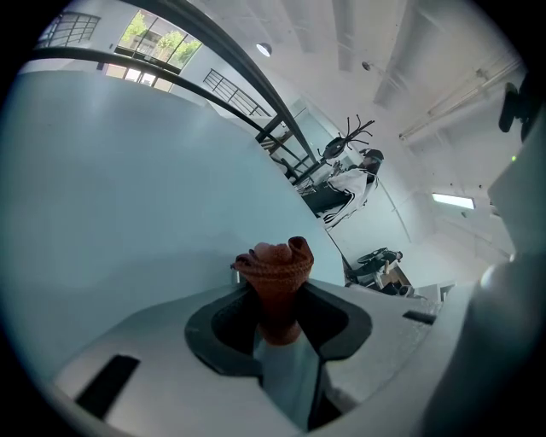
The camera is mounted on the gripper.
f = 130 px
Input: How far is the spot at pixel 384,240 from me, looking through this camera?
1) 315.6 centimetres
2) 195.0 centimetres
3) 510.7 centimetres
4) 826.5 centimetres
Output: 1) 315.6 centimetres
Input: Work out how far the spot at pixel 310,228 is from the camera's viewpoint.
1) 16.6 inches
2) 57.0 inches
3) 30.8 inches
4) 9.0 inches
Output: 1) 16.6 inches
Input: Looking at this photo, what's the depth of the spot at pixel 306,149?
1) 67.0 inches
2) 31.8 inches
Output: 1) 67.0 inches
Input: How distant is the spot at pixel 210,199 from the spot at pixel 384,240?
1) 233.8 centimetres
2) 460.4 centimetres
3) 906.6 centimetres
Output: 2) 460.4 centimetres
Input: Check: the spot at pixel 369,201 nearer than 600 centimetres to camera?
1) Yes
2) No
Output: 1) Yes
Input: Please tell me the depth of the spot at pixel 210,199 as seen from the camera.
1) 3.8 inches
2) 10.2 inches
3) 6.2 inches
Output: 3) 6.2 inches
